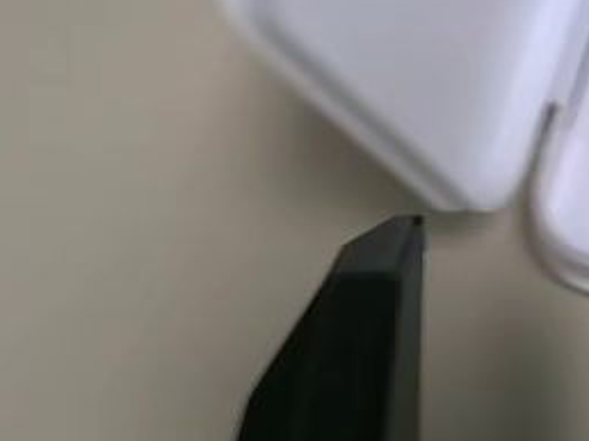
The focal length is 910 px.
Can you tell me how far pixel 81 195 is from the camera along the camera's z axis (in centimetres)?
22.1

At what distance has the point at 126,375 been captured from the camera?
205mm

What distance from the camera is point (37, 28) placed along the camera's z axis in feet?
0.782

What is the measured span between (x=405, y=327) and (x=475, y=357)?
9.8cm

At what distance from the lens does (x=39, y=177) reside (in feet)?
0.739

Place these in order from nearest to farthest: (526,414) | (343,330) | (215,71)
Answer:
(343,330)
(526,414)
(215,71)

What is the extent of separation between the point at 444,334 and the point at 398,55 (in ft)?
0.218

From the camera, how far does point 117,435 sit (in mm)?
202

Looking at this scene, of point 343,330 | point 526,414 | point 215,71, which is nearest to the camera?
point 343,330

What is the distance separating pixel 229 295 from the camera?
0.206 meters

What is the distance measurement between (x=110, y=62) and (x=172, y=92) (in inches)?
0.72

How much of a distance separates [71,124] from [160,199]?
0.031m

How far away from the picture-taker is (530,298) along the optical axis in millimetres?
191

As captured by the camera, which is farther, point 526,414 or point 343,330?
point 526,414

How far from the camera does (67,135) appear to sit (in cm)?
22.7

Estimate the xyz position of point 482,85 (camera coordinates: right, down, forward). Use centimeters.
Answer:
(3.9, -2.8, 18.3)

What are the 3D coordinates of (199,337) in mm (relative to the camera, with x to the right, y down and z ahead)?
(-20, 25, 204)

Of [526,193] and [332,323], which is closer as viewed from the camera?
[332,323]

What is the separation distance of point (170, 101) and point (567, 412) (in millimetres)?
117

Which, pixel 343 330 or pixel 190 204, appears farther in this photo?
pixel 190 204

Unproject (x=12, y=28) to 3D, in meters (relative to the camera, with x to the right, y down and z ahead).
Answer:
(-0.069, -0.048, 0.240)

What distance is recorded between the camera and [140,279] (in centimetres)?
21.1

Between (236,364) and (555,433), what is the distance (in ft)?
0.230
